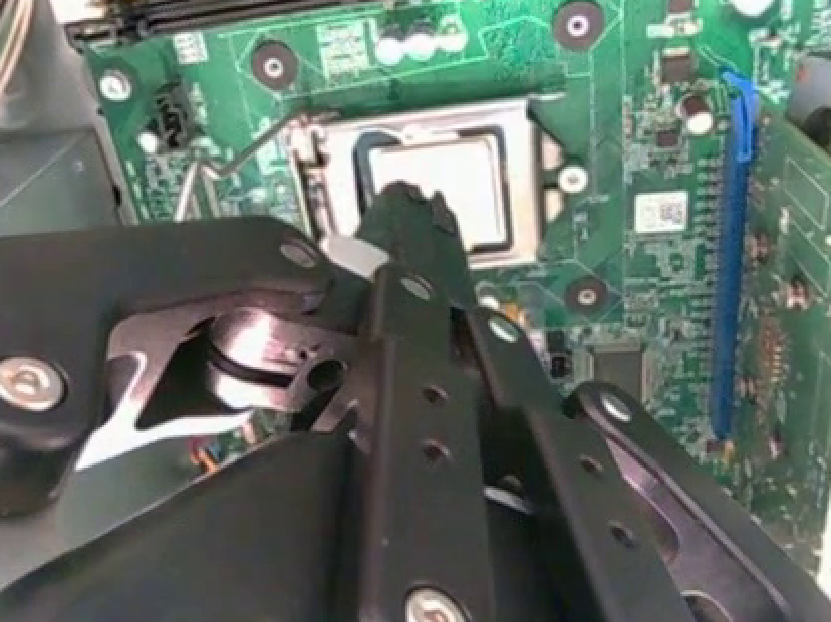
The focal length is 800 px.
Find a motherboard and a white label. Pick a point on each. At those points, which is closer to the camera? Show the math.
Motherboard: pixel (552, 19), depth ≈ 18.8 cm
White label: pixel (659, 211), depth ≈ 20.9 cm
Depths: 18.8 < 20.9
Closer: motherboard
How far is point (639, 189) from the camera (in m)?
0.207
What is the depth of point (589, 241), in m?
0.216
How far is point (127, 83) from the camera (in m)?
0.210
